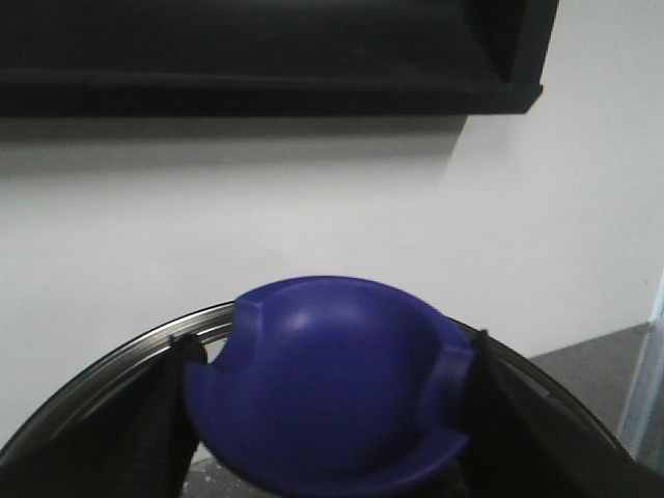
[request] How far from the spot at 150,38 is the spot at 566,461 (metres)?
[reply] 0.296
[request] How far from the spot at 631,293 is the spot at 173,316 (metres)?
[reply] 0.605
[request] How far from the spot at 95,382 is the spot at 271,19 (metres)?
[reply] 0.252
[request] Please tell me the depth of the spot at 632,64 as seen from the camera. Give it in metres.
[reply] 0.546
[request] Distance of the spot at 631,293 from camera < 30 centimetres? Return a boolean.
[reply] false
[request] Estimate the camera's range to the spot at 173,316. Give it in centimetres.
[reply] 40.4
